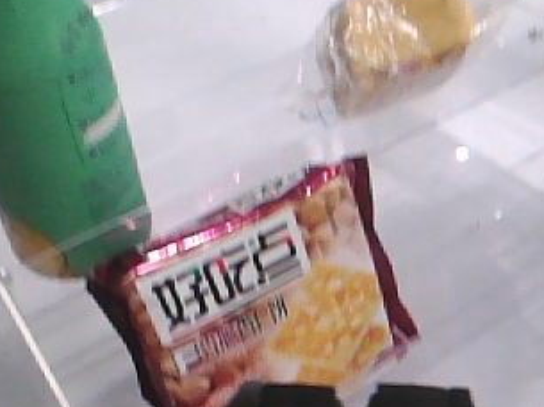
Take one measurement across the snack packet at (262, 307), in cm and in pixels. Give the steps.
Real span ≈ 13.3 cm
Endpoints: (136, 366), (383, 251)
Apparent span = √((383 − 136)² + (366 − 251)²) = 272 px
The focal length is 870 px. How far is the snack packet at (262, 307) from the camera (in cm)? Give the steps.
Depth = focal length × real span ÷ apparent span = 870 × 13.3 ÷ 272 = 42.5 cm
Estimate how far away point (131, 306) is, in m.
0.37
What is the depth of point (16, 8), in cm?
32.6
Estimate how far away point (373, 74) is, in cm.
44.3
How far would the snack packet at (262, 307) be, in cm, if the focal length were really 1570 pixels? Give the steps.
Depth = focal length × real span ÷ apparent span = 1570 × 13.3 ÷ 272 = 76.8 cm
